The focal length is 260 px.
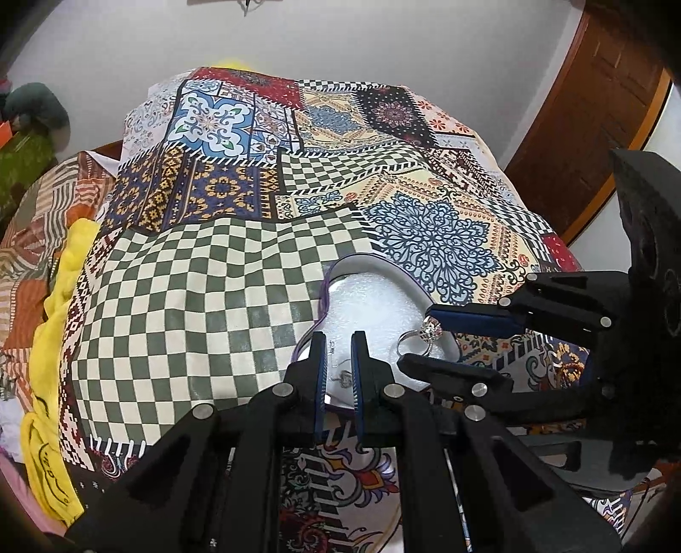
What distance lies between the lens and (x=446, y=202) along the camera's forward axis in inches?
10.41

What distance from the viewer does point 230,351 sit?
0.489ft

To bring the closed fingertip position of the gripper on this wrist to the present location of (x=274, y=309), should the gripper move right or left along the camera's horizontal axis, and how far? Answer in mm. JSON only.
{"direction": "left", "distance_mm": 44}

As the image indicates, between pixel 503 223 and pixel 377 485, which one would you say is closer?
pixel 377 485

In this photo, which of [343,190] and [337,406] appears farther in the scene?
[343,190]

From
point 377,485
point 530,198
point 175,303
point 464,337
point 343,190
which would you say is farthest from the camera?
point 530,198

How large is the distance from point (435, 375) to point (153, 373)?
16.1 centimetres

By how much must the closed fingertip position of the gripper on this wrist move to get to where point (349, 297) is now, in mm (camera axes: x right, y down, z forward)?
(5, -20, 36)

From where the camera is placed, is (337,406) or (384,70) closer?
(337,406)

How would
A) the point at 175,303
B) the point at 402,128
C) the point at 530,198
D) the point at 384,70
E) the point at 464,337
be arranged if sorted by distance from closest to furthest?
1. the point at 175,303
2. the point at 464,337
3. the point at 402,128
4. the point at 384,70
5. the point at 530,198

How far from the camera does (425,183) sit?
0.28 m

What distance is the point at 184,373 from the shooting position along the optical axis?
0.13m

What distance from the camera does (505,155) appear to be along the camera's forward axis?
170.4 centimetres

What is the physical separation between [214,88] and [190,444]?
17.96 inches

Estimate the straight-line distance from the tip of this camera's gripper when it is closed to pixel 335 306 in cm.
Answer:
3.6

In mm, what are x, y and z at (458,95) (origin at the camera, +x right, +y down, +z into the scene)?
(715, -1093, 1207)

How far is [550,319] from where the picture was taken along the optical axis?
0.331 ft

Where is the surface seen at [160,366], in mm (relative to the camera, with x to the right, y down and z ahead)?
(-111, 57, 126)

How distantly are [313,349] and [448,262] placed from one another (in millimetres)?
157

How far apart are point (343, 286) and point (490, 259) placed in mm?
143

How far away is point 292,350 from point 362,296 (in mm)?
57

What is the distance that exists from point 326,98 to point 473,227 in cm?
48.3

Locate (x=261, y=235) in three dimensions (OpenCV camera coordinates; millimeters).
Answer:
(-70, -34, 223)

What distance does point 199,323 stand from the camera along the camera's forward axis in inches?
5.84

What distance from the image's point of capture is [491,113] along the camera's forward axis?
1.35 meters

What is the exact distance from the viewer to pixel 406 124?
509mm

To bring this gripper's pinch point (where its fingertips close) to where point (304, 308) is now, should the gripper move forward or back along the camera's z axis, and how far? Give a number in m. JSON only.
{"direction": "forward", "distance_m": 0.045}
